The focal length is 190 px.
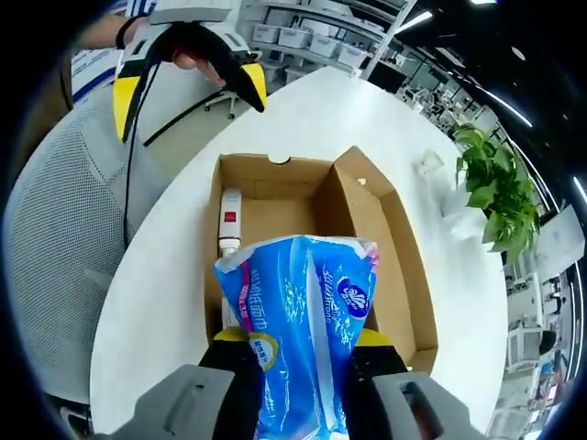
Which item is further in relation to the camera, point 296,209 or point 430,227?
point 430,227

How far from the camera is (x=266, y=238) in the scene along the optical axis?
267mm

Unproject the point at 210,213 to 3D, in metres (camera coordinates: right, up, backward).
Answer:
(-0.093, 0.024, -0.177)

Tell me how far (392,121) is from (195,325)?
0.938 metres

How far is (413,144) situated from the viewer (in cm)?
62.9

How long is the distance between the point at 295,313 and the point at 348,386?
4.1 centimetres

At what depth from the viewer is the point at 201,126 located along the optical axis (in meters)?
1.411

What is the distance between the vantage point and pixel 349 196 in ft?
0.782

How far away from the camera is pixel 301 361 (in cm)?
6.7

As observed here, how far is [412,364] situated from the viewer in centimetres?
19.6

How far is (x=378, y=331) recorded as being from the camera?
0.166m

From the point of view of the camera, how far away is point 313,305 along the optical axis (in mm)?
78

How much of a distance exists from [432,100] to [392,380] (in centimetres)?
632.4

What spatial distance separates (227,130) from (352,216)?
1.072 ft

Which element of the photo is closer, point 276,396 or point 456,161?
point 276,396

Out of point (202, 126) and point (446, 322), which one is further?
point (202, 126)

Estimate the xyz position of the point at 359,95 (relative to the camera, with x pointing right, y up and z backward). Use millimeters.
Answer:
(264, 671, -716)

